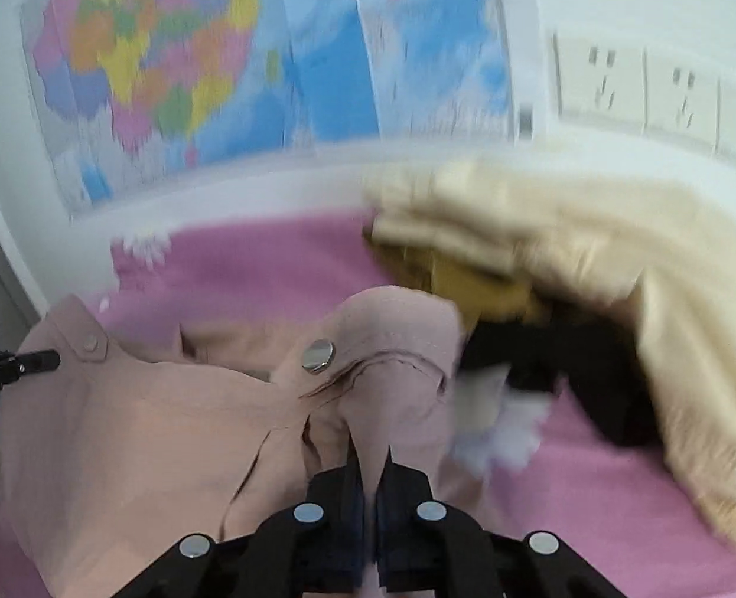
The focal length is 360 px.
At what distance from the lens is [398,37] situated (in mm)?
288

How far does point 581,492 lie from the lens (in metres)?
0.18

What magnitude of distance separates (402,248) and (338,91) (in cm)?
20.0

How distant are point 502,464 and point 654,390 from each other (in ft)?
0.37

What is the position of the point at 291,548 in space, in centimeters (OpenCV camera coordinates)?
(-1.5, 4.8, 5.8)

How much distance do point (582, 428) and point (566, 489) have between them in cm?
5.3

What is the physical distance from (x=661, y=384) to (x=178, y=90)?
58.4cm

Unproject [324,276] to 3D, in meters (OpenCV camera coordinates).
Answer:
(-0.053, -0.028, 0.449)

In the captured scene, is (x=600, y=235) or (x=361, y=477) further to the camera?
(x=600, y=235)

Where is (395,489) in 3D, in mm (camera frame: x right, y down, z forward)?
(7, 47, 81)

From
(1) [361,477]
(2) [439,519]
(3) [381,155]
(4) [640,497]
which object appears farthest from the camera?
(3) [381,155]

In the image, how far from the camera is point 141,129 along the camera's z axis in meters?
0.44

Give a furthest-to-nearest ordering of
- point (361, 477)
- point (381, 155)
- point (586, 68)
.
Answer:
point (381, 155) > point (586, 68) > point (361, 477)

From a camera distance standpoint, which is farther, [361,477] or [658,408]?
[658,408]

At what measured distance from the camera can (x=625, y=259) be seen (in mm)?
178

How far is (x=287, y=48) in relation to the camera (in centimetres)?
32.4

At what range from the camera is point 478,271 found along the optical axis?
0.24m

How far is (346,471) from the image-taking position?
3.47 inches

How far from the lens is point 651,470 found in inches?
6.78

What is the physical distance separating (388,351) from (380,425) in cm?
2.9

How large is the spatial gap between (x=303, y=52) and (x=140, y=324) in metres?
0.39

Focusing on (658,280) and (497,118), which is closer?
(658,280)

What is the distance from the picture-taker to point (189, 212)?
51.1 cm
